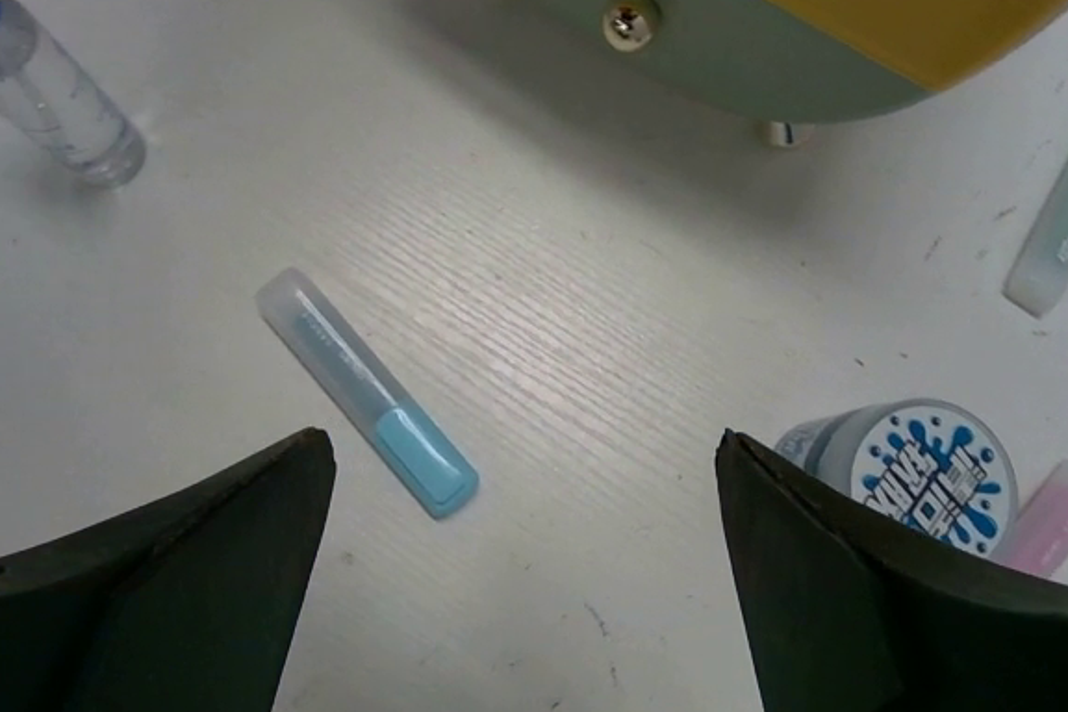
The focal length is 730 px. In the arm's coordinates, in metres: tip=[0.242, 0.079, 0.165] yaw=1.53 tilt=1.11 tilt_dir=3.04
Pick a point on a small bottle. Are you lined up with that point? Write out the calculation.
Small bottle: at (21, 71)
Spot straight below the gripper: (498, 490)
Gap right in the image ≈ -0.161 m
Gap up in the image ≈ 0.129 m
Image right, in the arm's axes = (cos(yaw), sin(yaw)) = (cos(1.53), sin(1.53)) = (0.041, 0.999)
Image up, in the arm's axes = (-sin(yaw), cos(yaw)) = (-0.999, 0.041)
Move = gap right × image right + gap up × image up = -0.161 × (0.041, 0.999) + 0.129 × (-0.999, 0.041) = (-0.135, -0.156) m
New position = tip + move = (0.242, 0.079) + (-0.135, -0.156) = (0.107, -0.077) m
Distance to move = √((-0.135)² + (-0.156)²) = 0.206 m
Lined up (within 0.02 m)? 0.206 ≥ 0.02, so no
